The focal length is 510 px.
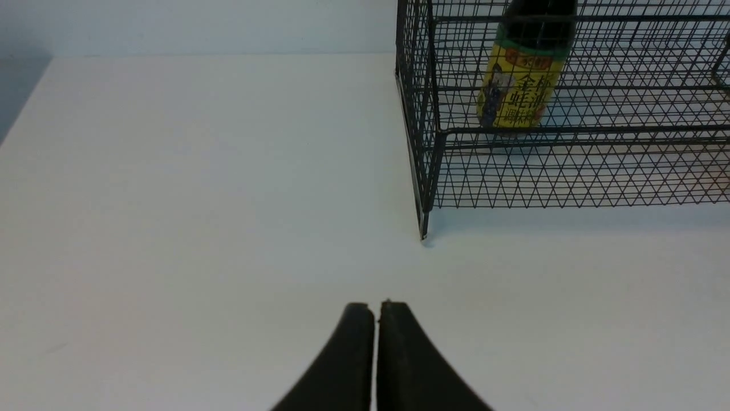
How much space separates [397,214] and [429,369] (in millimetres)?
338

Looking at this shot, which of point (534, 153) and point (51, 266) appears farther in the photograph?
point (534, 153)

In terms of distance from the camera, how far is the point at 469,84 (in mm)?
534

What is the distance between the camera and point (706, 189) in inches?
17.36

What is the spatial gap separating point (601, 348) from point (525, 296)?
5.9cm

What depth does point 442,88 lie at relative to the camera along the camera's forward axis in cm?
51.8

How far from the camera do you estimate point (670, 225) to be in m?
0.425

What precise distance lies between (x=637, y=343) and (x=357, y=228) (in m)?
0.214

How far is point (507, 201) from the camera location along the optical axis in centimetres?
43.3

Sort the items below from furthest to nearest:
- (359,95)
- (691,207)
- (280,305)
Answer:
(359,95) → (691,207) → (280,305)

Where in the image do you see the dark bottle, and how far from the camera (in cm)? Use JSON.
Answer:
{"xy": [519, 80], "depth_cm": 38.7}

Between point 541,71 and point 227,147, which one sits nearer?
point 541,71

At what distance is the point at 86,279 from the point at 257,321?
0.129 metres

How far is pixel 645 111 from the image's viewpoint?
520 mm

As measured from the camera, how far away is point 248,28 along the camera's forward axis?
0.544 meters

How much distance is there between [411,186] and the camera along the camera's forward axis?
0.442 meters

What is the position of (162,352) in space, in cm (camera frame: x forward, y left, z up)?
(33.6, 13.3, -9.1)

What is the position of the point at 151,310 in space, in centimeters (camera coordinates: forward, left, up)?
(35.5, 14.8, -6.8)
